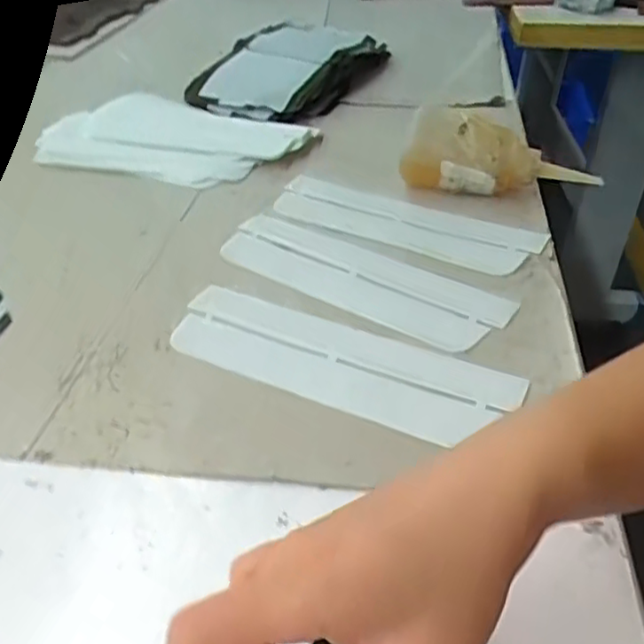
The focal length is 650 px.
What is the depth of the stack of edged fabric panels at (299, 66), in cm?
77.5
